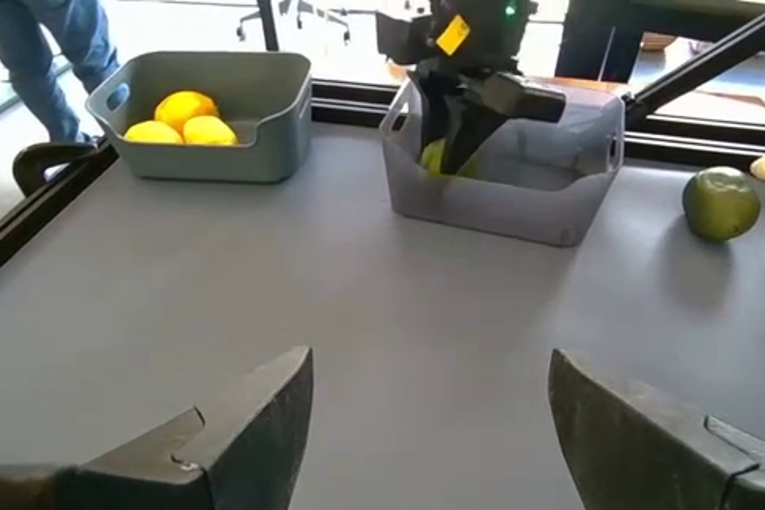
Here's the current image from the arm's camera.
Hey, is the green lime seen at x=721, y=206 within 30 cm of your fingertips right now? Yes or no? No
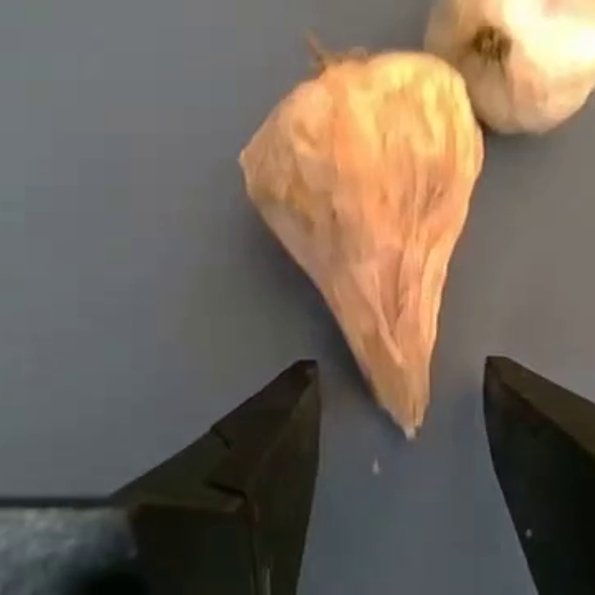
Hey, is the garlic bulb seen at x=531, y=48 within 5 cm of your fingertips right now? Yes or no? No
